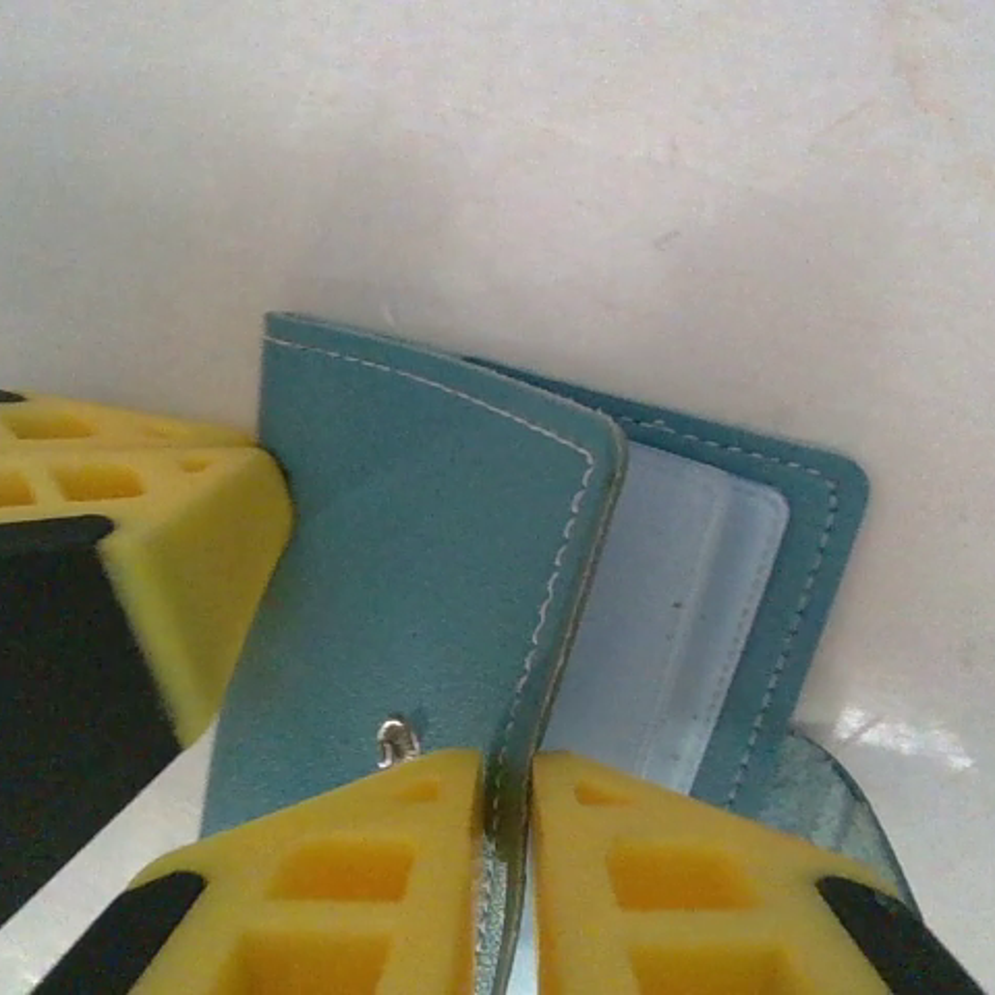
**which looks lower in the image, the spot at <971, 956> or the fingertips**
the spot at <971, 956>

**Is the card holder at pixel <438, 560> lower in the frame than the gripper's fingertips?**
no

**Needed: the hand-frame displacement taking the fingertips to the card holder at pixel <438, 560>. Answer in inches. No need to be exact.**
left by 0 in / up by 1 in / forward by 1 in

